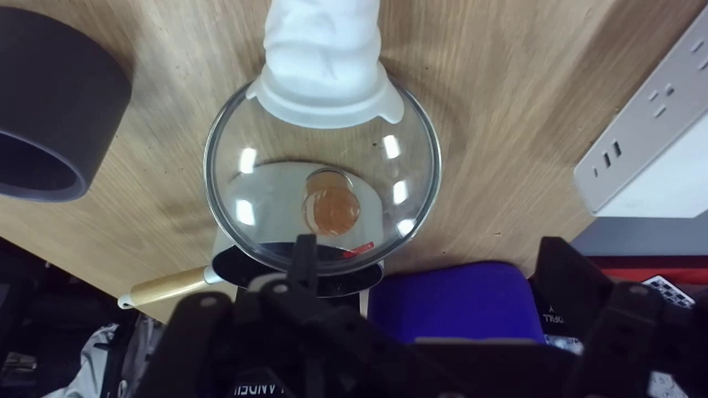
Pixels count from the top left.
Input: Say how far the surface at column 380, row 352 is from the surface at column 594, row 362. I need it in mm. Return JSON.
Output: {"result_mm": 41}
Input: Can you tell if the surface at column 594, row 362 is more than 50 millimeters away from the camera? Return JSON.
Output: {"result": true}
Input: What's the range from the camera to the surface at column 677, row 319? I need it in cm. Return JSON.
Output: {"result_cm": 11.3}
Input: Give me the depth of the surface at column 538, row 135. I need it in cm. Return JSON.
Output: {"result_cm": 31.9}
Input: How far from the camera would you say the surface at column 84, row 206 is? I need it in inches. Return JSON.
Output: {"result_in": 18.0}
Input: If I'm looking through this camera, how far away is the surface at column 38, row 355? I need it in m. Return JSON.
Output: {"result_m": 2.796}
